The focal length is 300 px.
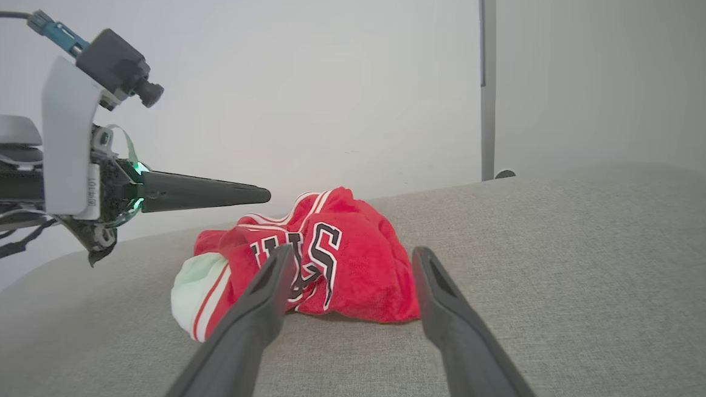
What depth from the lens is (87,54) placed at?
18.2cm

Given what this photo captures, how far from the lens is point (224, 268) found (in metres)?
0.26

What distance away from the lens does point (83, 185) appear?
0.562 ft

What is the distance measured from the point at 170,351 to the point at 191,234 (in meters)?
0.25

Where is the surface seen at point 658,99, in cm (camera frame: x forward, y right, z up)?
(55.3, 57.9, 18.8)

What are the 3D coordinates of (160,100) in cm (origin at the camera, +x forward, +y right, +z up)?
(60.0, -39.1, 19.9)

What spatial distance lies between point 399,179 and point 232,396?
0.60 m

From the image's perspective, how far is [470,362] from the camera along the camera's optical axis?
67mm

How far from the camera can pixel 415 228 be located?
1.095ft

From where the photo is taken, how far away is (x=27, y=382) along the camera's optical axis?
24.9 centimetres

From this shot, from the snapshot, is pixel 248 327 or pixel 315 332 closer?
pixel 248 327

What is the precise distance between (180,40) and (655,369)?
2.452ft

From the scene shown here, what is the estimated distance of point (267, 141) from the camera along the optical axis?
626 millimetres

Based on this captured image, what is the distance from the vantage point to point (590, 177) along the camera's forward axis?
1.222 feet

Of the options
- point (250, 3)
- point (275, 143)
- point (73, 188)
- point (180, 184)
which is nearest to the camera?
point (73, 188)

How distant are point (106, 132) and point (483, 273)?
29.8 centimetres

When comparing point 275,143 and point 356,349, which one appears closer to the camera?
point 356,349
